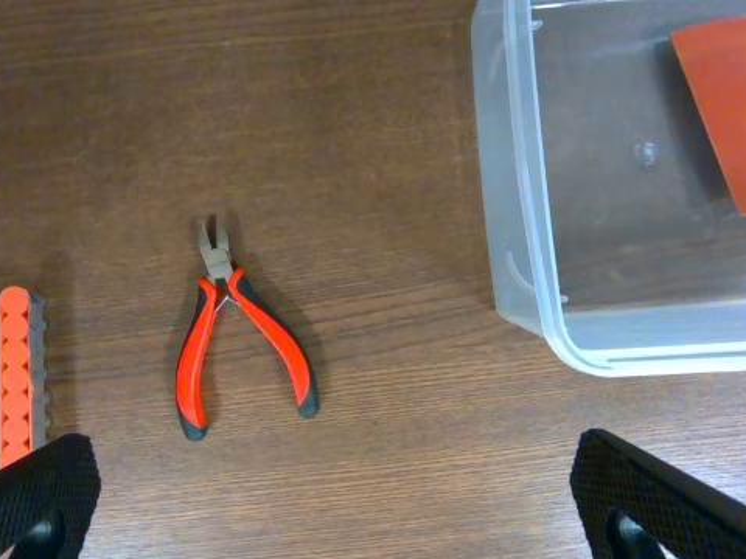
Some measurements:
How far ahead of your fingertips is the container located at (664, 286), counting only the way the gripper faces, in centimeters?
Around 16 centimeters.

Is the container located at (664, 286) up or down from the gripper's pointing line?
Down.

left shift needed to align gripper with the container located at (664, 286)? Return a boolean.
False

